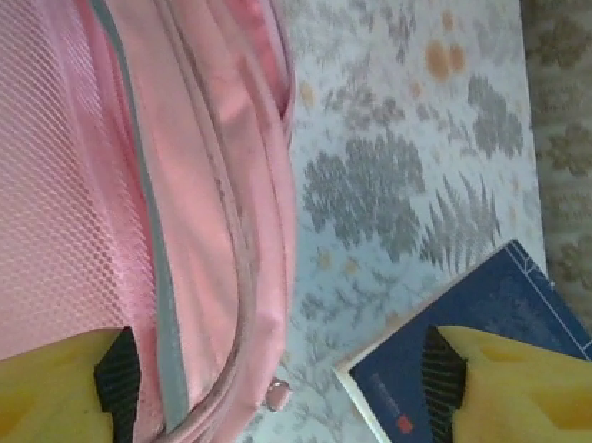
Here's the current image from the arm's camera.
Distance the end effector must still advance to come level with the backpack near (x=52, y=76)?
Approximately 3.4 in
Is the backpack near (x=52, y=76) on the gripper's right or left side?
Left
